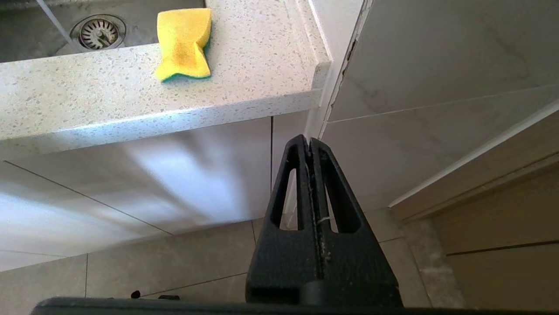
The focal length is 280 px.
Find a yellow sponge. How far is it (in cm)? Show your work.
Position in the image: (185, 23)
Edges: (159, 44), (205, 44)
Size in the image = 205 - 159 = 46 px
Actual size ~ 5.1 cm
Depth = focal length * actual size / size in the image = 280 * 5.1 / 46 = 31.0 cm
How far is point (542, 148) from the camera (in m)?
0.536
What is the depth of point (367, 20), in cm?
21.5
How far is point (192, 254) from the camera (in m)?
1.128
